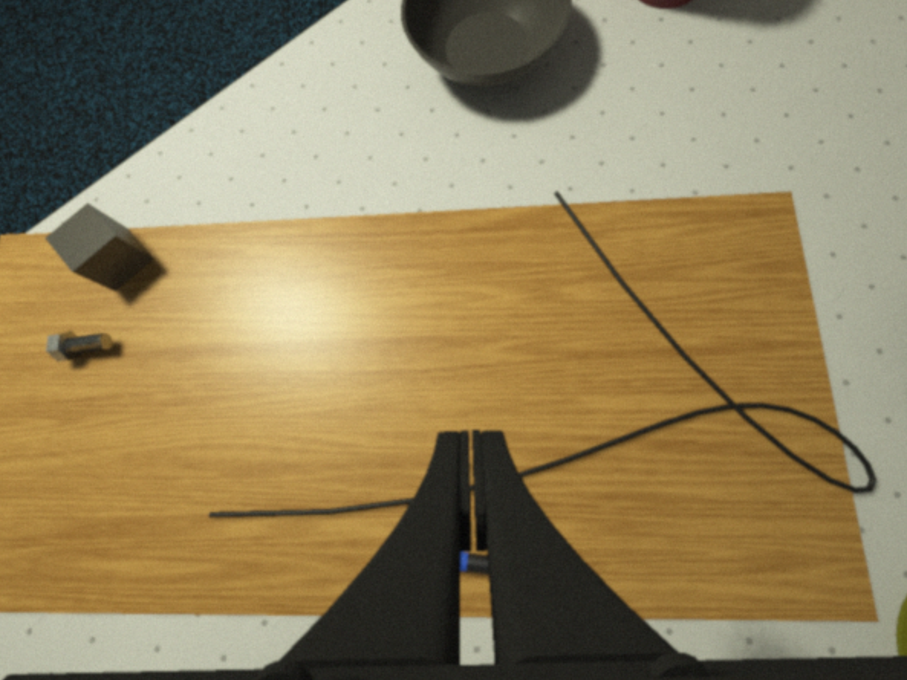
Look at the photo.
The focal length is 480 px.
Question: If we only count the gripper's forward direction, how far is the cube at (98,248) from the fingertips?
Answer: approximately 22.2 centimetres

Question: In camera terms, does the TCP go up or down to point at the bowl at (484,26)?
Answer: up

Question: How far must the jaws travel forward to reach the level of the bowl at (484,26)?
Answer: approximately 32.7 centimetres

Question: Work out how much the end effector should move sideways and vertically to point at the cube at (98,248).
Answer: left: 24.4 centimetres, up: 3.4 centimetres

